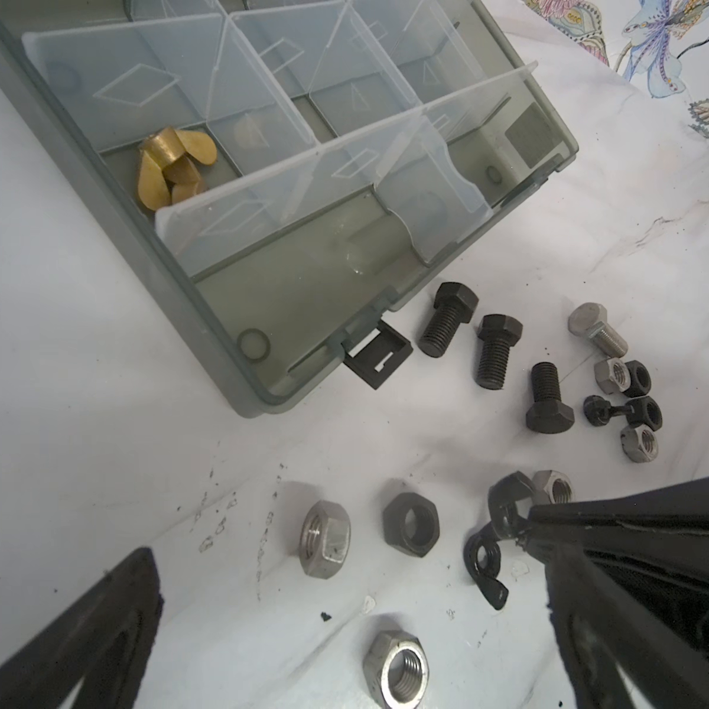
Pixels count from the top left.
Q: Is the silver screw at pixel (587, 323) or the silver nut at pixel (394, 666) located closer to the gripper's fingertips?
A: the silver nut
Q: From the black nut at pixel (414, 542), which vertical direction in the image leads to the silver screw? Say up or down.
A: up
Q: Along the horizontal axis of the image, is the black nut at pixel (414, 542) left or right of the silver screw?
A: left
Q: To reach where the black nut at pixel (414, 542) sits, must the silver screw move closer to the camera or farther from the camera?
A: closer
